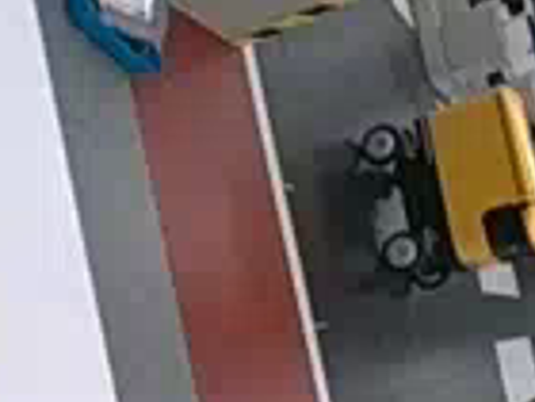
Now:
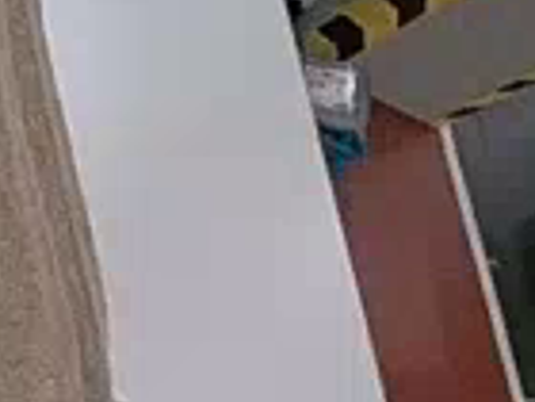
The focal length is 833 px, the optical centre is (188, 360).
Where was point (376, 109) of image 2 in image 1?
[177, 21]
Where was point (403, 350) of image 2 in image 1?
[197, 272]
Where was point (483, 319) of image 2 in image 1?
[277, 243]
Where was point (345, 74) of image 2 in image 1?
out of view
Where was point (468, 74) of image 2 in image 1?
out of view
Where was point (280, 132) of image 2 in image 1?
out of view
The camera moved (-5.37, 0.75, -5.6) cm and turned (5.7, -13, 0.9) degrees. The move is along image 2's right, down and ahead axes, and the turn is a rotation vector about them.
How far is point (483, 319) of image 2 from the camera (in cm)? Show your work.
In image 1: (277, 243)
Lens distortion: small
Corrected for the turn = (277, 243) rotated by (-5.7, 13, -0.9) degrees = (473, 320)
Disparity in x = 473 − 483 = -10 px
Pixels from centre = 473 − 188 = 285 px
Depth = (focal length × move right − pixels from centre × move ahead) ÷ disparity = (833 × (-5.37) − 285 × (-5.6)) ÷ (-10) = (-4473.21 − (-1596)) ÷ (-10) = -2877.21 ÷ (-10) = 287.7 cm
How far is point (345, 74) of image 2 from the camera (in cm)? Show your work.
In image 1: out of view, so can't triangulate
Depth ≈ 213.2 cm
